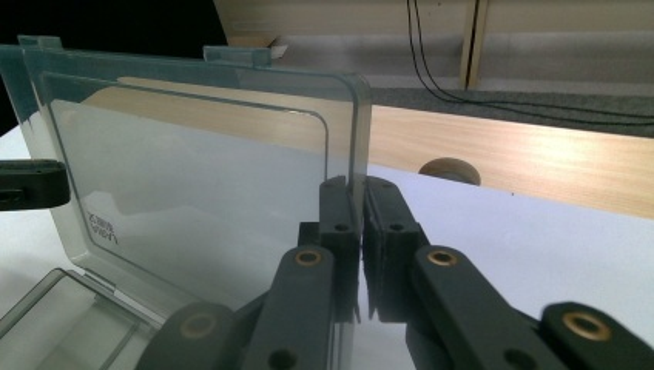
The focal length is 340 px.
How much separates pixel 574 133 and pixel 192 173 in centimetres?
30.7

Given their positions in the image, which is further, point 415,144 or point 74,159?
point 415,144

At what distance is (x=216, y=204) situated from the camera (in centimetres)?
16.9

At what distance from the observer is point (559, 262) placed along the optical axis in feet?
0.64

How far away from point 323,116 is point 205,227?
11.1 cm

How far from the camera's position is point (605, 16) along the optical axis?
106.5 centimetres

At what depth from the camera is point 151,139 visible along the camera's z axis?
0.17 metres

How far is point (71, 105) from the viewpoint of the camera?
18.5 centimetres

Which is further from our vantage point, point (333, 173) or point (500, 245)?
point (500, 245)

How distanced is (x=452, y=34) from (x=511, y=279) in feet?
4.21

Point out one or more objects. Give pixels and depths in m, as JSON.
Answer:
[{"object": "lid", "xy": [193, 170], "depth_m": 0.168}]

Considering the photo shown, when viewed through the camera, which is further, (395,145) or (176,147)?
(395,145)

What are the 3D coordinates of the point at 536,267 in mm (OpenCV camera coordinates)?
(123, 49, 195)

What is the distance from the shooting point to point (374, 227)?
0.08 m

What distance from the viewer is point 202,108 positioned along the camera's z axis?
0.14 m

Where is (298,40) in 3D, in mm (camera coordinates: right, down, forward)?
(-134, -687, 1597)

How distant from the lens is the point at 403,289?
79 millimetres

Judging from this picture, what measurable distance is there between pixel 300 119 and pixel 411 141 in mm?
228
